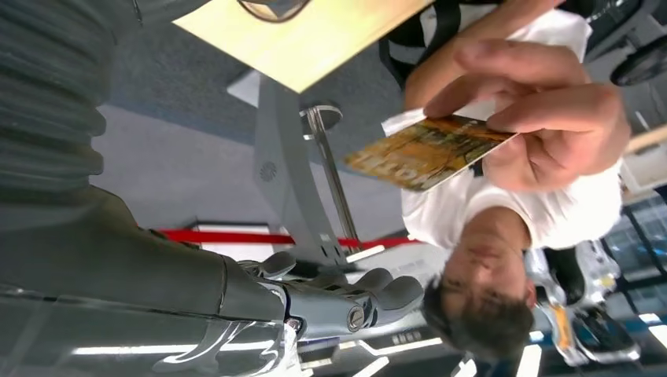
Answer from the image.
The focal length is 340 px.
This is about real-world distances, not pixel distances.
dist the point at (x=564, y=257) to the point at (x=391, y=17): 157.2 centimetres
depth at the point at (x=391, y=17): 48.8 centimetres
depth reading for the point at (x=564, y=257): 156.8 centimetres
